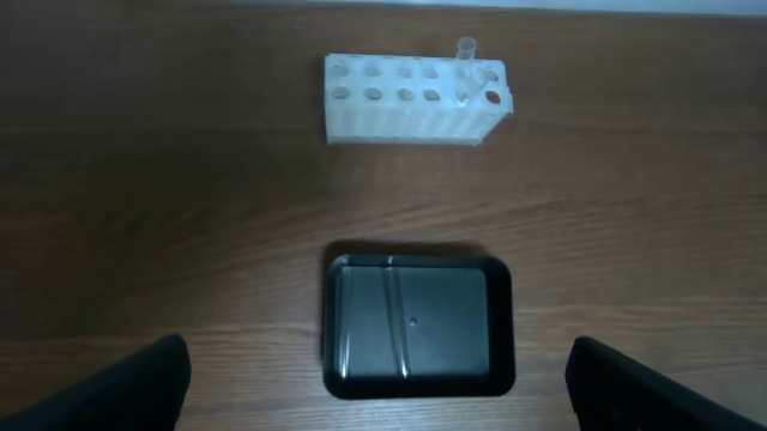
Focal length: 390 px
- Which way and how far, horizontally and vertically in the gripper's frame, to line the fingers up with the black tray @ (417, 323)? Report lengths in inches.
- Go 1.1 inches right and 8.2 inches down.
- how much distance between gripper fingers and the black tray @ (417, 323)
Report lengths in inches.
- Around 12.8 inches to the black tray @ (417, 323).
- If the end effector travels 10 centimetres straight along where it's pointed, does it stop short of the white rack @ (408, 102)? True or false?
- true
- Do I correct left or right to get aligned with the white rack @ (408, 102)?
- Right.
